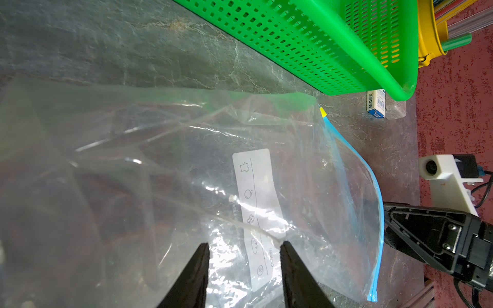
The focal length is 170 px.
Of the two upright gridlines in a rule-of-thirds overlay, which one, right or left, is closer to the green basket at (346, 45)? right
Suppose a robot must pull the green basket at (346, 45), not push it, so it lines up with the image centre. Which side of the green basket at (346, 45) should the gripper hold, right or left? left
